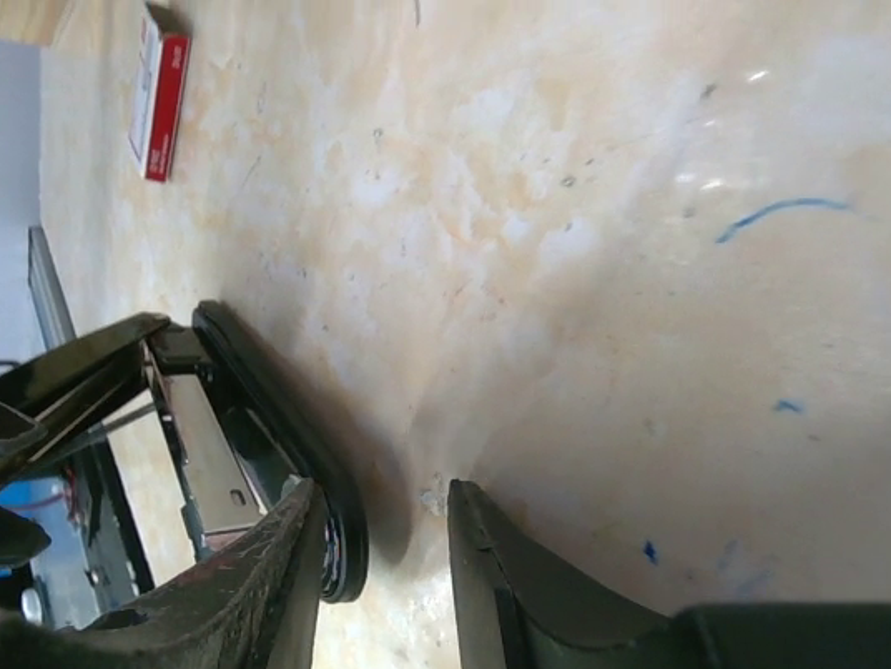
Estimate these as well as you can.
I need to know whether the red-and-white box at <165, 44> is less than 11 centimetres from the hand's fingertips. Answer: no
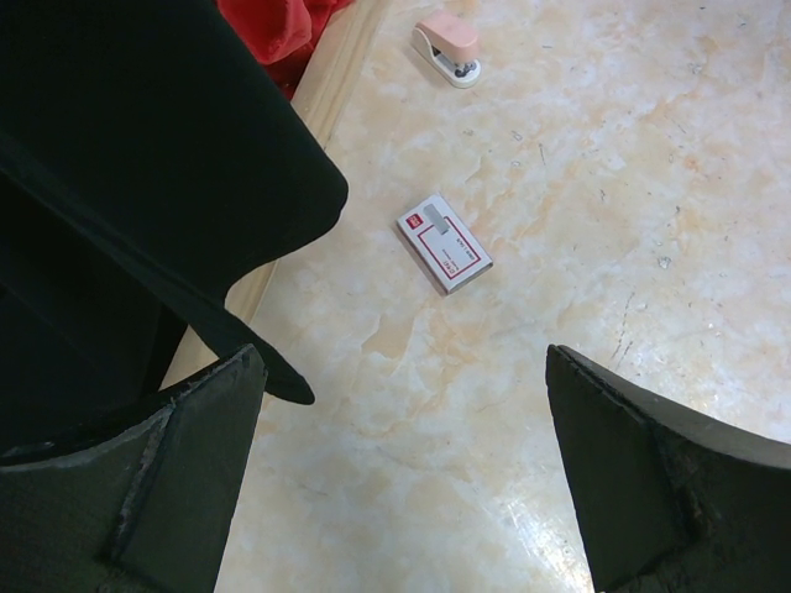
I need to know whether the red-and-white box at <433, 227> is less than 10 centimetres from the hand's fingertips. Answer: no
